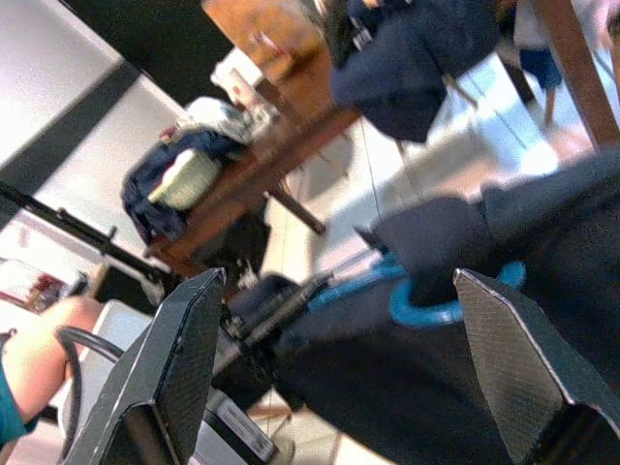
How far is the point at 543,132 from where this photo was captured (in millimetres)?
1146

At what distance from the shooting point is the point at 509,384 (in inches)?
3.21

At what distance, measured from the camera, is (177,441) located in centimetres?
7.4

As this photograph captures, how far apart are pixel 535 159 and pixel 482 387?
1.215m

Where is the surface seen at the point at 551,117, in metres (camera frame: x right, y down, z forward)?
(0.713, -0.321, 1.142)

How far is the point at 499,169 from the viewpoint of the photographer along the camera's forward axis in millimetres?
1197

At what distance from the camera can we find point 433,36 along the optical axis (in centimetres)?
61.8

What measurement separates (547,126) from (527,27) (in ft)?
1.552

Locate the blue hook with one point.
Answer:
(425, 311)

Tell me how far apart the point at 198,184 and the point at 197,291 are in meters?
0.867

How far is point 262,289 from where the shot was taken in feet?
0.832

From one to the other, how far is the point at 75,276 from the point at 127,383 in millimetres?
1302

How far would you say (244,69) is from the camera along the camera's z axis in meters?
1.126

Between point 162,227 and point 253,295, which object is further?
point 162,227

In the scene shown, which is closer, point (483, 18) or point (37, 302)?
point (483, 18)

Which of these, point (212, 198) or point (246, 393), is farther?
point (212, 198)

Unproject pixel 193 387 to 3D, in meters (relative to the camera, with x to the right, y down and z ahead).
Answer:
(-0.024, 0.033, 0.081)

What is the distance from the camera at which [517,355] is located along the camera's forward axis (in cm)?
7.8
